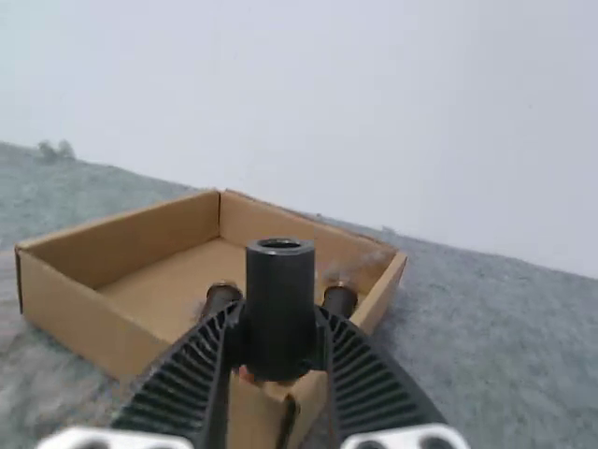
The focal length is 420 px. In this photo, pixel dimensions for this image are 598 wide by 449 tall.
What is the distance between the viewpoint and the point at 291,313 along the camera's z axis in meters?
0.113

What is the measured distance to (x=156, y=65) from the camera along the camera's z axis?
16.03 inches

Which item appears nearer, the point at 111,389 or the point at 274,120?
the point at 111,389

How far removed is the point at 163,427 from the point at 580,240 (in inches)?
15.58

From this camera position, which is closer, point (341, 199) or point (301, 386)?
point (301, 386)

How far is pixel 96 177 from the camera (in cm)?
42.2

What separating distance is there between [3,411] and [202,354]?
12.5 cm

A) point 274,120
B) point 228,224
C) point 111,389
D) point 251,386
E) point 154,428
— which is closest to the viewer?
point 154,428

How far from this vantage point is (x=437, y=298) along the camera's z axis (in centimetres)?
30.4

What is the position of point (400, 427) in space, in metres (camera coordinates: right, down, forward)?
(0.017, 0.038, 0.079)

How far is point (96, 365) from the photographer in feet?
0.617

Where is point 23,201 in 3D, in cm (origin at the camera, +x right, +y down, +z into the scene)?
(-23.2, -1.9, 34.5)

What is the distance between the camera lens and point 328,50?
36.6 cm

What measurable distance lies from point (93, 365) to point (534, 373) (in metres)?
0.234

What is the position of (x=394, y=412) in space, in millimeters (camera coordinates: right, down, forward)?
(17, 37, 83)

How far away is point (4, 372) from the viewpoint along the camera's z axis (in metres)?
0.182

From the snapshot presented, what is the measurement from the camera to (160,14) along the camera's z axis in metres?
0.390

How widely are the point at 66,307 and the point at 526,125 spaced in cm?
35.0

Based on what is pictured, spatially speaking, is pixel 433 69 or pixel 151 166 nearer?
pixel 433 69

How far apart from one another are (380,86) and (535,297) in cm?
21.4

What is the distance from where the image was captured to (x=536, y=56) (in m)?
0.331

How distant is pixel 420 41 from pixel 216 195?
0.683 ft

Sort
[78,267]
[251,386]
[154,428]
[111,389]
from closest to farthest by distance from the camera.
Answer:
[154,428]
[251,386]
[111,389]
[78,267]
